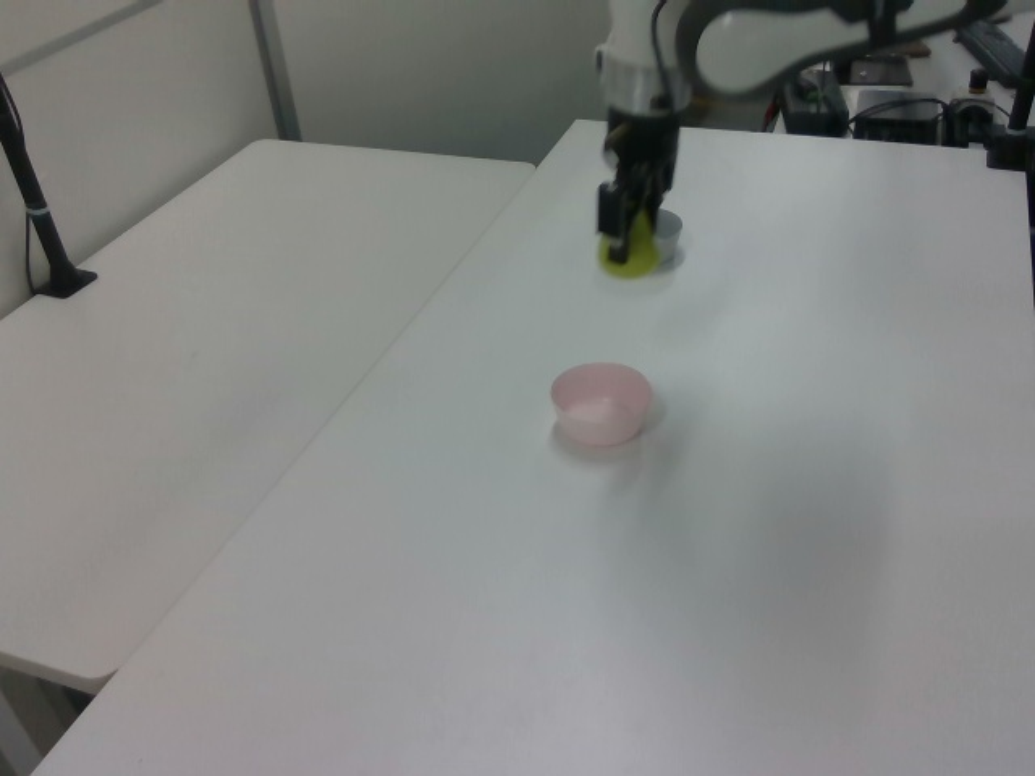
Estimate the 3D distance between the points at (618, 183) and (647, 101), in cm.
8.7
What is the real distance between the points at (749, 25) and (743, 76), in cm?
4.2
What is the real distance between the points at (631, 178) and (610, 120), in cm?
6.2
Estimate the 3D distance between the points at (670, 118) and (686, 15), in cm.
15.3
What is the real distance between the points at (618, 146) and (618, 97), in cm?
5.3
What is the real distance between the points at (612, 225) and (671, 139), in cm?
10.4
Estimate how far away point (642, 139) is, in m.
0.98
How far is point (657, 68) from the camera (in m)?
0.93
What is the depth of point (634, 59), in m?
0.93
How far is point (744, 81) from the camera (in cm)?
82.6
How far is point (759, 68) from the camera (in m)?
0.81
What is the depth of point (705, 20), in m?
0.81
